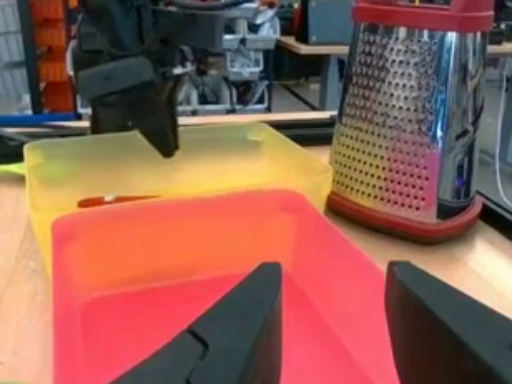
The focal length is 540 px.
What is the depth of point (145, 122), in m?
0.502
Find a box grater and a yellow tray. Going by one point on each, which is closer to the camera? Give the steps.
Box grater: pixel (413, 102), depth ≈ 48.1 cm
Yellow tray: pixel (235, 157), depth ≈ 63.8 cm
Compare the depths: 48.1 < 63.8
Answer: box grater
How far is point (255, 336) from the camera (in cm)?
7.2
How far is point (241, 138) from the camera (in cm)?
64.3
